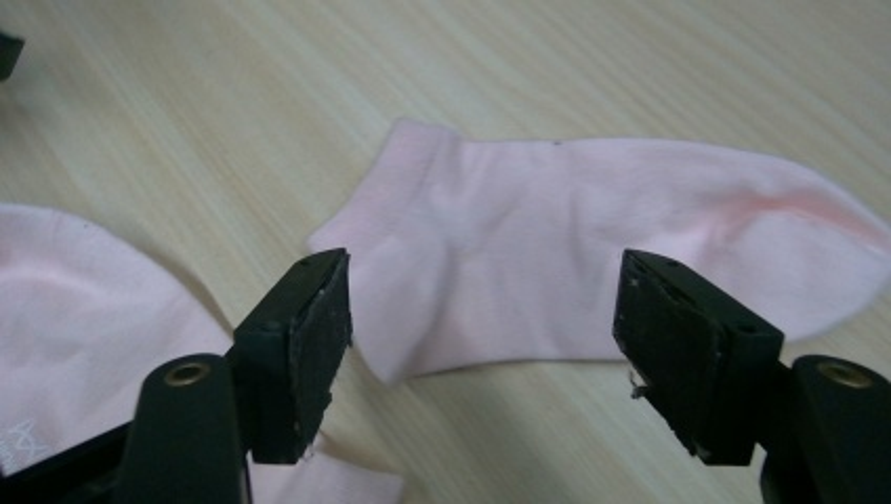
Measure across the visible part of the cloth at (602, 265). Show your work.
Physical span ≈ 8.6 cm
Edge pixels: (589, 139), (612, 358)
Span in pixels = √((612 − 589)² + (358 − 139)²) = 220 px
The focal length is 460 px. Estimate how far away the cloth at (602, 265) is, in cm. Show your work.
Depth = focal length × physical span / span in pixels = 460 × 8.6 / 220 = 18.0 cm
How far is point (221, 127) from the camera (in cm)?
17.3
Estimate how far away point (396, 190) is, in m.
0.170
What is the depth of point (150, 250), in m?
0.156
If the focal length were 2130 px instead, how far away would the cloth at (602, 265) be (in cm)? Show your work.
Depth = focal length × physical span / span in pixels = 2130 × 8.6 / 220 = 83.3 cm
